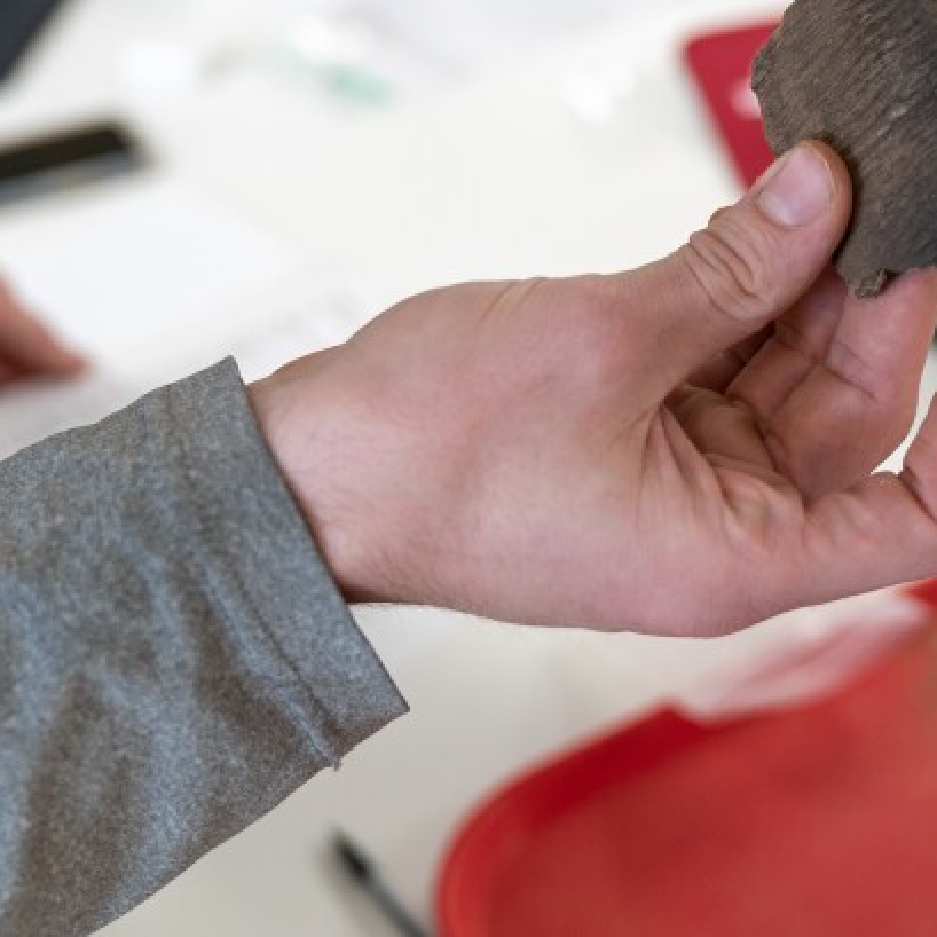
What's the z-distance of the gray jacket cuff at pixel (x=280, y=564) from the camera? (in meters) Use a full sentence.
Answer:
Relative to the camera, the gray jacket cuff at pixel (x=280, y=564) sits at a depth of 0.756 meters.
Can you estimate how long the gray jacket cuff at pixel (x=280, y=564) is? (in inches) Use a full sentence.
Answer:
A ruler laid along the gray jacket cuff at pixel (x=280, y=564) would read about 4.1 inches.
